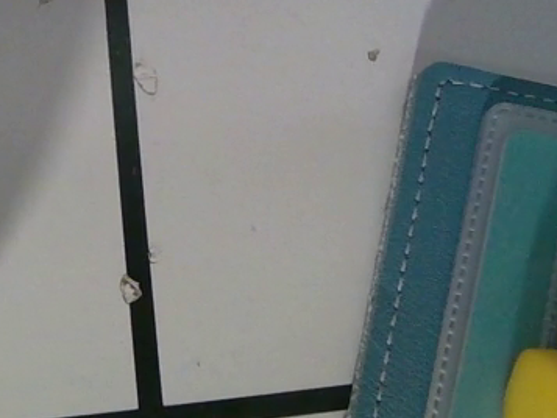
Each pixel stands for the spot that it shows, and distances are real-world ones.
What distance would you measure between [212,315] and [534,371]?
48mm

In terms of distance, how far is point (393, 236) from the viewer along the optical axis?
0.11 meters

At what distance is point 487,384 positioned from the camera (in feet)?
0.35

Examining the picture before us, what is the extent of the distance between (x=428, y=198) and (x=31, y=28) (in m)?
0.07

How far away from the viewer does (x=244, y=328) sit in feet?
0.34

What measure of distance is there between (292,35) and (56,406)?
73 millimetres

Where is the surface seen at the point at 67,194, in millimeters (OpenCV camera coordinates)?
(-35, -2, 99)

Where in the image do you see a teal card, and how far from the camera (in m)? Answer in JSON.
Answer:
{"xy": [520, 230], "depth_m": 0.110}

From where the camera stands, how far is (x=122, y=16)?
102 millimetres

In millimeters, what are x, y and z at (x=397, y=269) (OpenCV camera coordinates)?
(19, 10, 108)

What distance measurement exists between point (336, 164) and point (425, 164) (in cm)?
1.5

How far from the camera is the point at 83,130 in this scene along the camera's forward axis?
10.0 centimetres

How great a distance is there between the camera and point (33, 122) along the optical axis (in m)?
0.10

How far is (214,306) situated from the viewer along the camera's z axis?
0.10 meters

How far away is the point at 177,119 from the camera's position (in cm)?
10.3
